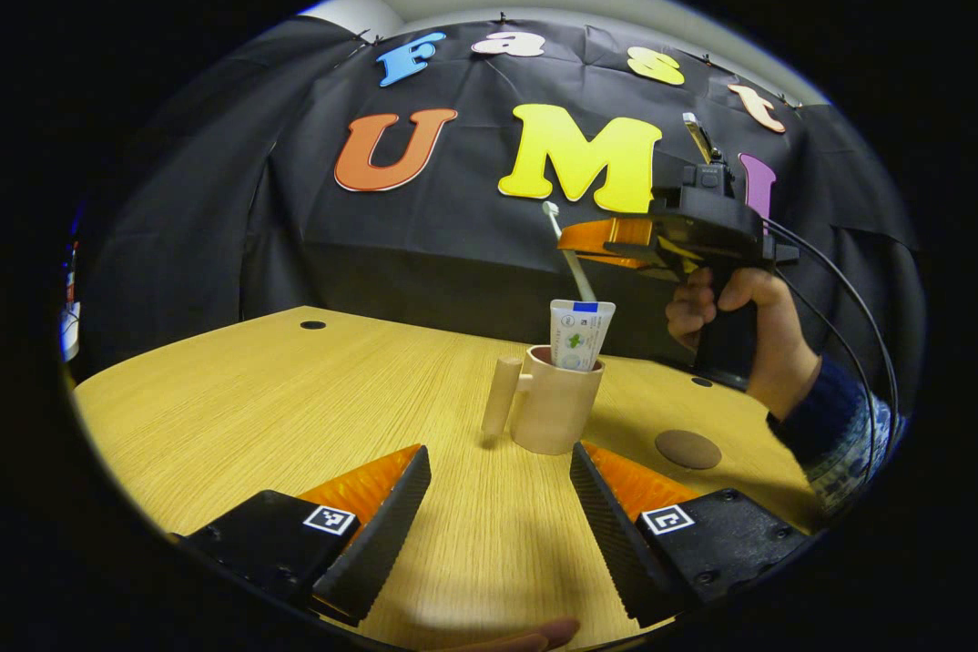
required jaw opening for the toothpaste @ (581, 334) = 4.1 cm
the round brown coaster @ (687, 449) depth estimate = 25.3 cm
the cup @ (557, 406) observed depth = 22.3 cm
